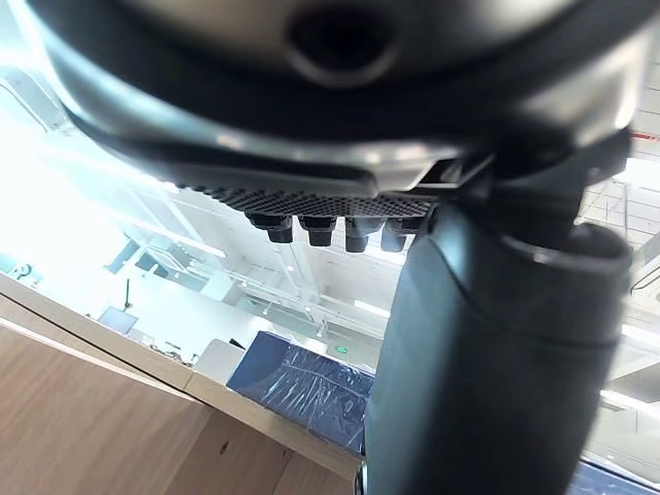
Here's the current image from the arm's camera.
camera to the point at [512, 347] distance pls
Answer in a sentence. The z-distance from the camera to the point at [512, 347] is 43 mm.
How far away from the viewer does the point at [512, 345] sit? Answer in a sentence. Relative to the camera, the point at [512, 345] sits at a depth of 43 mm.
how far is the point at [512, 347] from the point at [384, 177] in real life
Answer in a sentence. Taking depth into account, the point at [384, 177] and the point at [512, 347] are 33 mm apart.
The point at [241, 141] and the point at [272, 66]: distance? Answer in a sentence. A straight line from the point at [241, 141] to the point at [272, 66] would be 12 mm long.
